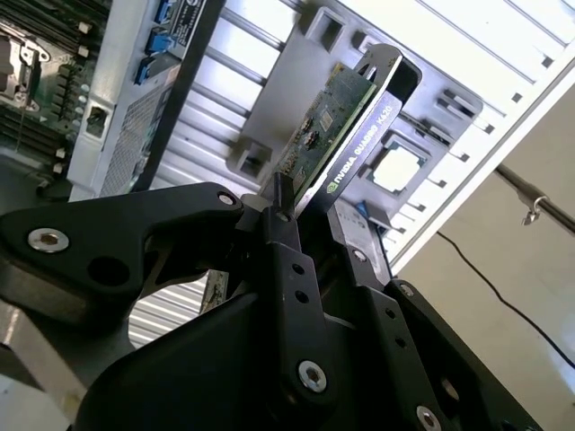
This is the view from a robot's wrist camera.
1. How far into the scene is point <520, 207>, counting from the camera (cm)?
Roughly 143.2 centimetres
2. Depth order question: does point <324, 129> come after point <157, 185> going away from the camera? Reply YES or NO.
NO
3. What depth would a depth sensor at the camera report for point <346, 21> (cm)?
Roughly 30.8 centimetres
